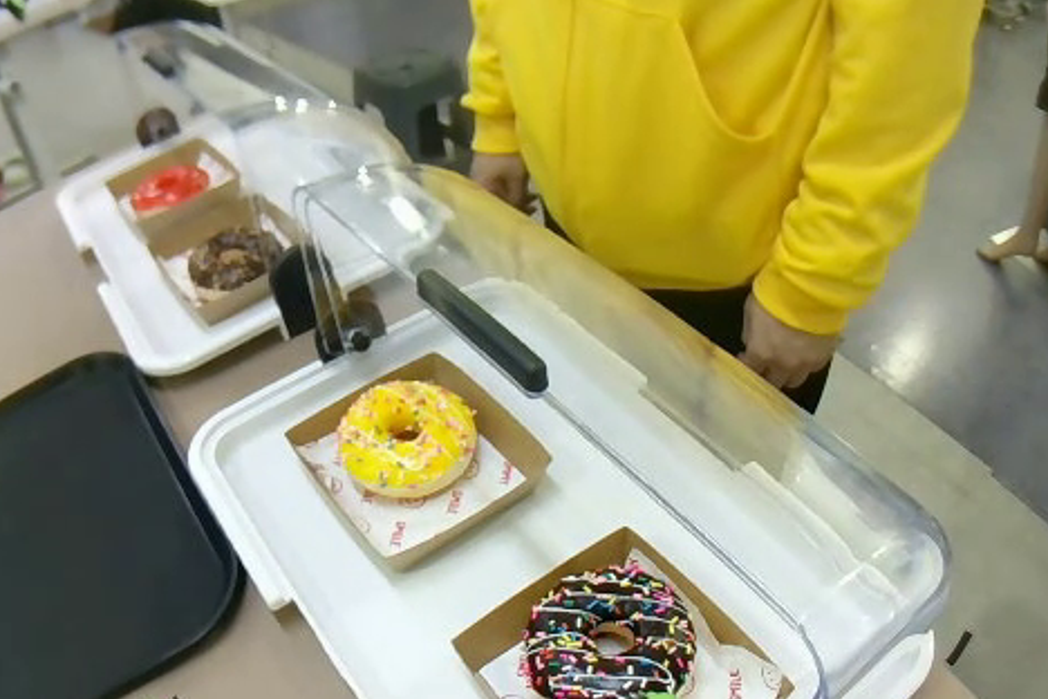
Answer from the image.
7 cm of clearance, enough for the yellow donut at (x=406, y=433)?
No

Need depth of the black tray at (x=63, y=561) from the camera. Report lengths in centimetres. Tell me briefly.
58.3 cm, roughly.

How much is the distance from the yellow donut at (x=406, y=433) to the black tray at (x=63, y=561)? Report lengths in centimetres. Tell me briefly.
About 28.5 cm, straight-line.

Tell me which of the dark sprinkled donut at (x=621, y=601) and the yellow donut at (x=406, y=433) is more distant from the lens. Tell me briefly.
The yellow donut, I'd say.

